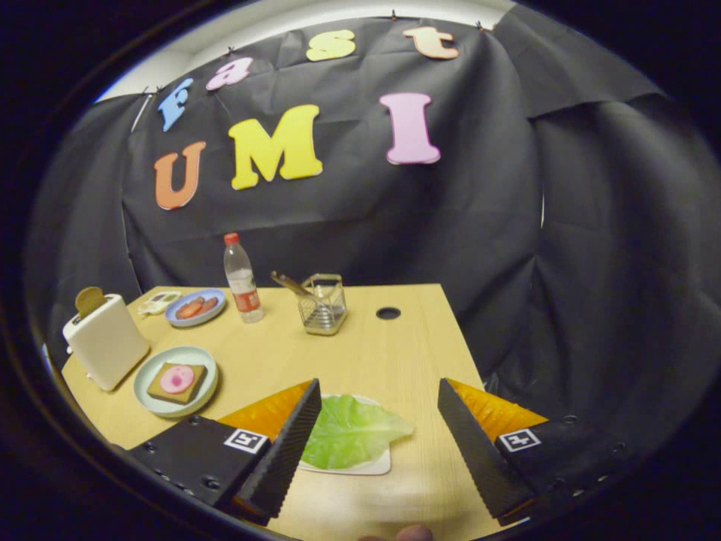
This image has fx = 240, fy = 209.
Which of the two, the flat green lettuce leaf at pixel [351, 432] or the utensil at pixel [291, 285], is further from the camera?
Depth comparison of the flat green lettuce leaf at pixel [351, 432] and the utensil at pixel [291, 285]: the farther is the utensil.
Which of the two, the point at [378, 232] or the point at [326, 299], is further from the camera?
Depth comparison of the point at [378, 232] and the point at [326, 299]: the farther is the point at [378, 232].
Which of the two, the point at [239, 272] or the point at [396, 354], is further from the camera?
Depth comparison of the point at [239, 272] and the point at [396, 354]: the farther is the point at [239, 272].
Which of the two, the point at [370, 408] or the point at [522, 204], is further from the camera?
Depth comparison of the point at [370, 408] and the point at [522, 204]: the farther is the point at [522, 204].
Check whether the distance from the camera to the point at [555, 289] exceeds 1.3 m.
nope
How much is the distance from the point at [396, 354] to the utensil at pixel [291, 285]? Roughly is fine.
A straight line from the point at [396, 354] to the utensil at pixel [291, 285] would be 0.23 m long.
